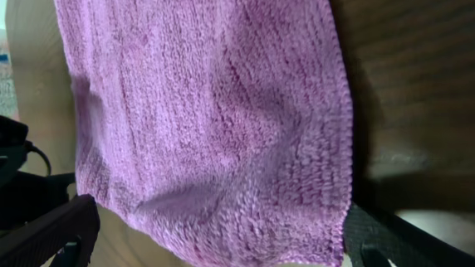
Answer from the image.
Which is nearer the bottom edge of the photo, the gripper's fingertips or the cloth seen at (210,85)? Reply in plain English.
The gripper's fingertips are nearer the bottom of the photo than the cloth seen at (210,85).

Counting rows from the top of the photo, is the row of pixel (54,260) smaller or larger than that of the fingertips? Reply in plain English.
The row number is larger for pixel (54,260).

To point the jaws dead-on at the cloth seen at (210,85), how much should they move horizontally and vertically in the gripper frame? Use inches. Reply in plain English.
The offset is 0.2 inches left and 1.1 inches up.

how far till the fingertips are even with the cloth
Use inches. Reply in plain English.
2.3 inches from the fingertips.

